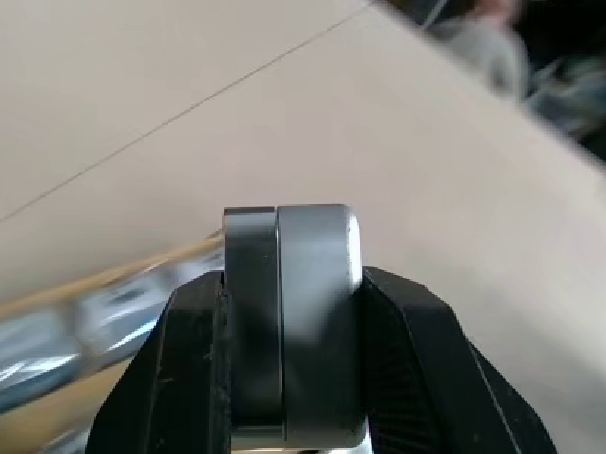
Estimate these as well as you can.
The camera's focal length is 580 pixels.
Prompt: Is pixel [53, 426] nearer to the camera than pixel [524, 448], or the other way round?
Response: pixel [524, 448]

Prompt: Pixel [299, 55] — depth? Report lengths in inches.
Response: around 19.7 inches

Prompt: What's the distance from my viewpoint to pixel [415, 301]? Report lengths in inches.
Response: around 3.2 inches

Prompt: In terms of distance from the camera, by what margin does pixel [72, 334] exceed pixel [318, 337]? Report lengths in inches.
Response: around 3.8 inches

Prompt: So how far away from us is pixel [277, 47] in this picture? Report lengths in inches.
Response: around 19.3 inches

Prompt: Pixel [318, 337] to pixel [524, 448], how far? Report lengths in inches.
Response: around 1.4 inches

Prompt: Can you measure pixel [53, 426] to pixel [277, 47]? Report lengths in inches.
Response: around 15.5 inches

